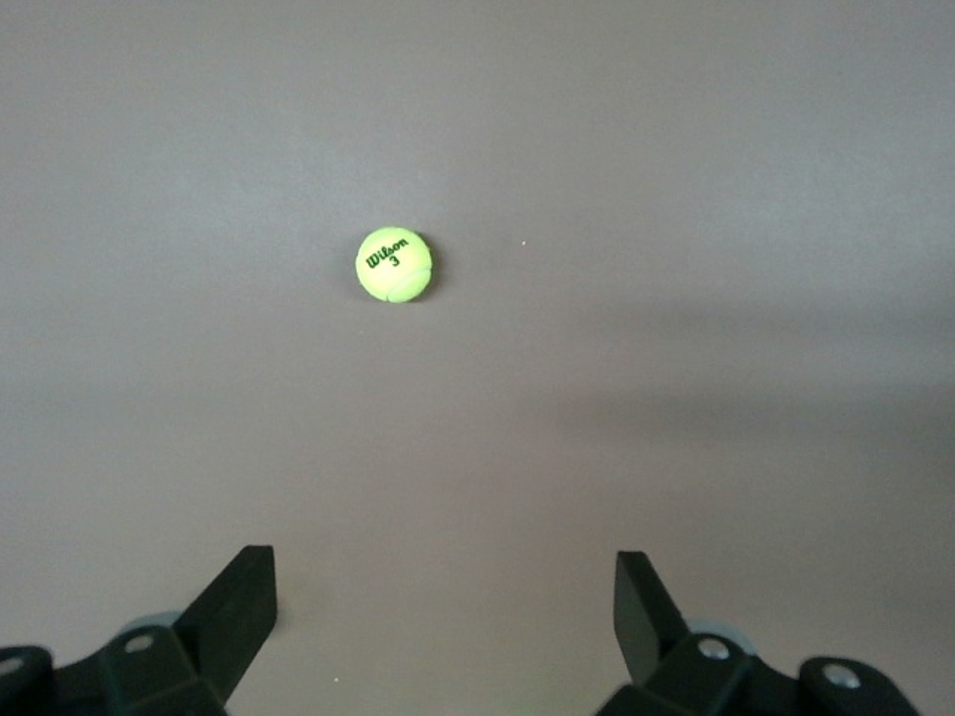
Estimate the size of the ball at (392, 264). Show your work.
Actual size ~ 6.9 cm
Endpoints: (355, 264), (431, 264)
Size in pixels = 431 - 355 = 76 px
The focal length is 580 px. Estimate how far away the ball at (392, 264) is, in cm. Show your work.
Distance from the camera = focal length * actual size / size in pixels = 580 * 6.9 / 76 = 52.7 cm
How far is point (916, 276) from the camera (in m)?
0.553
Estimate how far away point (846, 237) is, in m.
0.549
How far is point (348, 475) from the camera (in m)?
0.614
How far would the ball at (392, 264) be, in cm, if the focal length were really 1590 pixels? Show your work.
Distance from the camera = focal length * actual size / size in pixels = 1590 * 6.9 / 76 = 144.4 cm
